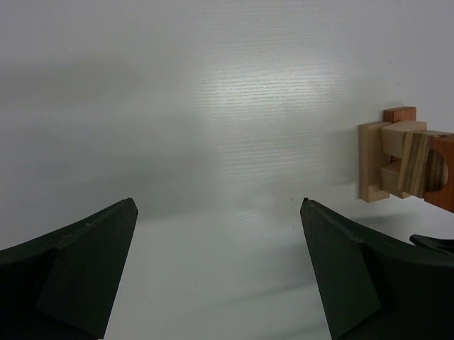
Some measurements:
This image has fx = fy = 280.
Input: Which way is the tan cube seen at column 393, row 134 from the gripper, left or right?
Output: Right.
Input: depth of the tan cube seen at column 393, row 134
(Unit: mm)
Output: 280mm.
